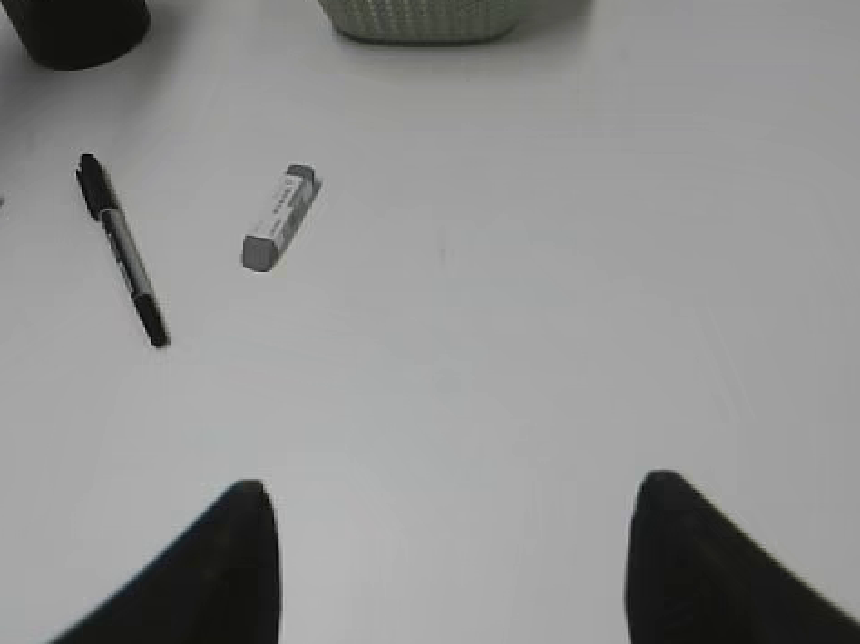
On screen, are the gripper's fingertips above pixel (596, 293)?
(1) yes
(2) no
(2) no
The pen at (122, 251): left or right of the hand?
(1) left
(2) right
(1) left
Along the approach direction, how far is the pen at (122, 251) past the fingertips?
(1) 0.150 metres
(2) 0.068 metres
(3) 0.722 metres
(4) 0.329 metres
(4) 0.329 metres
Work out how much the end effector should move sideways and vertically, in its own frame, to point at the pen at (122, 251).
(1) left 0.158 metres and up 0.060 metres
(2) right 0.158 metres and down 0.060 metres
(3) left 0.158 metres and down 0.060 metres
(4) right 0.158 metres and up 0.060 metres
(3) left 0.158 metres and down 0.060 metres
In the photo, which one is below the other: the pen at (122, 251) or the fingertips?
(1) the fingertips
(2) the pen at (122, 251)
(1) the fingertips
